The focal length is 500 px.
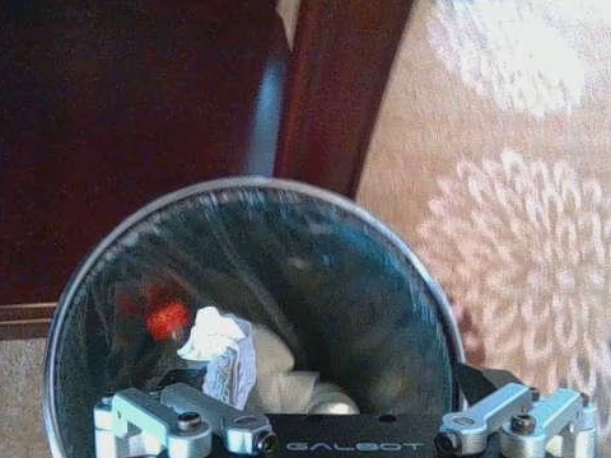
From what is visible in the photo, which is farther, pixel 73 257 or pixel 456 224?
pixel 456 224

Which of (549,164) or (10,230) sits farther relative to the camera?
(549,164)

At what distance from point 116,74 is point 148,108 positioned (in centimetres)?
6.3

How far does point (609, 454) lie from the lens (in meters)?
0.551

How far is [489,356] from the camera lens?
23.01 inches

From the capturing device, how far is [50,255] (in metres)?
0.464

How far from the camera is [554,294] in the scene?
657mm

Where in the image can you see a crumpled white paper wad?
(219, 358)

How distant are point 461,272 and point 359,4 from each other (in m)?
0.425

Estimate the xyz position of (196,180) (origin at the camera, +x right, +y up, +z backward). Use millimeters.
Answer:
(-118, 53, -547)

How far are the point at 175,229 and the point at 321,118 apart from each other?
132 mm

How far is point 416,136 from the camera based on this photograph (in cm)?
76.8

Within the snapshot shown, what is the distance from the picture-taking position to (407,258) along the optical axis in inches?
12.20

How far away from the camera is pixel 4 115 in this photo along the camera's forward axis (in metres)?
0.535

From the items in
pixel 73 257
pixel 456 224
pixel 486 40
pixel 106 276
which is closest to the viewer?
pixel 106 276

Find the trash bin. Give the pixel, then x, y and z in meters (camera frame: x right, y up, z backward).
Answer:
(71,331), at (-0.120, -0.053, -0.255)

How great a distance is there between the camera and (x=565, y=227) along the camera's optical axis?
73.1 centimetres

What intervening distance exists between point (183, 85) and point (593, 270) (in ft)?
2.005

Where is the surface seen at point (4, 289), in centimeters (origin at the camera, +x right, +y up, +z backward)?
(-26.6, -5.4, -43.9)
